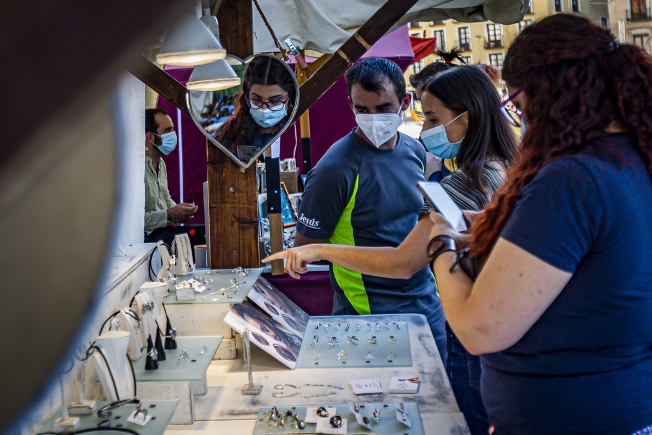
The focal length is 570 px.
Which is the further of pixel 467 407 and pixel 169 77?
pixel 169 77

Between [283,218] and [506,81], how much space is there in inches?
104

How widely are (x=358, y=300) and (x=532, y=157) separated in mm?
1350

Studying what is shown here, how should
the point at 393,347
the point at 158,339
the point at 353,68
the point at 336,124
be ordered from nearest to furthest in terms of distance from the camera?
1. the point at 158,339
2. the point at 393,347
3. the point at 353,68
4. the point at 336,124

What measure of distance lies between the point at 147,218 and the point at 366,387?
4.17ft

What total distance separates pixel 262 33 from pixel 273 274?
1.89m

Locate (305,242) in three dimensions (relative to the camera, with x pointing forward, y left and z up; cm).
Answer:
(229, 8, -10)

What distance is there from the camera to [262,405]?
164 centimetres

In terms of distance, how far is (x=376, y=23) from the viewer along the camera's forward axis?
2330 mm

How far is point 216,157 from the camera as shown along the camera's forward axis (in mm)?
2324

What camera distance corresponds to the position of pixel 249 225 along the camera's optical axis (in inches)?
93.0

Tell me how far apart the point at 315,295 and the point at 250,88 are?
3.99 feet

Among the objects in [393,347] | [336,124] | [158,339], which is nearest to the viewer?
[158,339]

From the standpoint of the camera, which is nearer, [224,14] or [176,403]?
[176,403]

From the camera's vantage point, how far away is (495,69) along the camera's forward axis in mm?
3574

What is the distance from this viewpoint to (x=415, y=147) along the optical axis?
8.47 feet

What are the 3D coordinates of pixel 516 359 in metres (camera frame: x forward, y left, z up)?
(1.09, -0.37, -0.27)

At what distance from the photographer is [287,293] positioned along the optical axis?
114 inches

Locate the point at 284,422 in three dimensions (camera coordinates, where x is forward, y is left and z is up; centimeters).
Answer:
(151, 11, -54)

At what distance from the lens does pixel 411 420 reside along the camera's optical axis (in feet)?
4.88

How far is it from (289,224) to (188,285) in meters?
1.77

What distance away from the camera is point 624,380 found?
1024mm

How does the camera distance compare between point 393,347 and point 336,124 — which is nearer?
point 393,347
